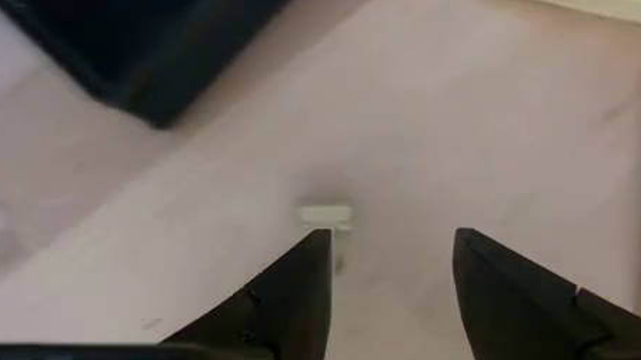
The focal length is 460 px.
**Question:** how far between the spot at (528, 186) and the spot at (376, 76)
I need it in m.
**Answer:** 0.057 metres

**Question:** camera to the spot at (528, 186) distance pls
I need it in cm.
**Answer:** 13.6 centimetres

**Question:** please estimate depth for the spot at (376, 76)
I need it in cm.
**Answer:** 14.1 centimetres

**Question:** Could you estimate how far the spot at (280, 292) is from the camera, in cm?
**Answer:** 7.2 centimetres

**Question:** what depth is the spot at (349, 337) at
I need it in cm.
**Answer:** 13.7 centimetres

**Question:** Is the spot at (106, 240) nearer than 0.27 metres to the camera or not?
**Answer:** Yes

